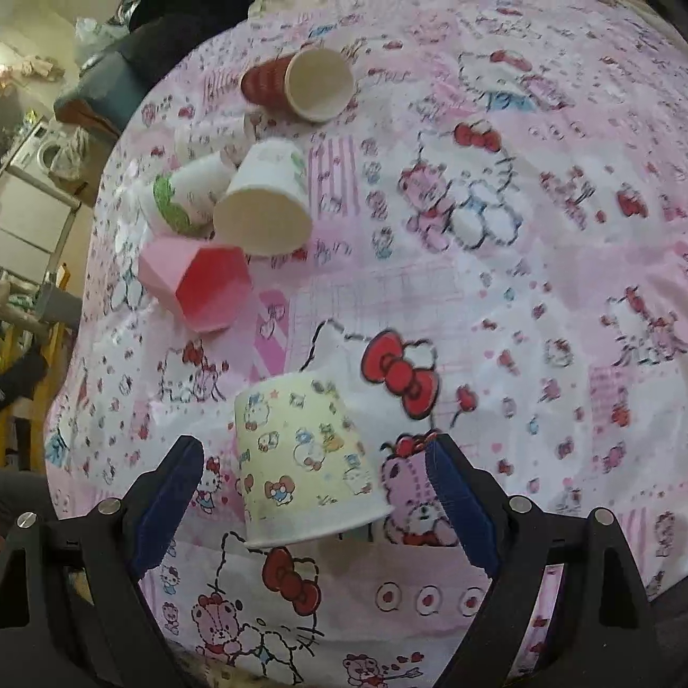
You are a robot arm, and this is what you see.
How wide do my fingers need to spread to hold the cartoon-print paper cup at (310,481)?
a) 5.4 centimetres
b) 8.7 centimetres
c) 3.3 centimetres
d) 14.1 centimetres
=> a
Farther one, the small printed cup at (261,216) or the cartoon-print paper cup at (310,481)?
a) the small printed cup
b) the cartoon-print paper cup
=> a
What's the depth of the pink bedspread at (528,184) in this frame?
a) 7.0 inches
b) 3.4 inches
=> a
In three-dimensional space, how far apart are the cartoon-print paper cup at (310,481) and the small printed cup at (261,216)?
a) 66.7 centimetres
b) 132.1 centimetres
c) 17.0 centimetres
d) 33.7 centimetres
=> c
